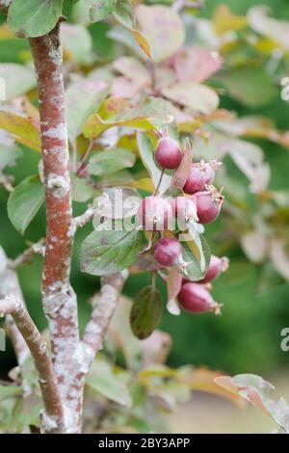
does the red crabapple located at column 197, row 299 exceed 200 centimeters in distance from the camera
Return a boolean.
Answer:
false
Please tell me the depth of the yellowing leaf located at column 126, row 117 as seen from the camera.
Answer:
around 78.8 centimeters
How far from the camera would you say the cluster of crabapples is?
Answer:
around 70.8 centimeters
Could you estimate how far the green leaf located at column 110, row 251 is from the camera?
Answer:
around 73.3 centimeters
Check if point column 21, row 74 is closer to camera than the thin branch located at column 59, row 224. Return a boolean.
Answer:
false
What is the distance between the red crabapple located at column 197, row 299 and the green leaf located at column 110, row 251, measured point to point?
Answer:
around 10.9 centimeters
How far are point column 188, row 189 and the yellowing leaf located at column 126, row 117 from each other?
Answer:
around 9.0 centimeters
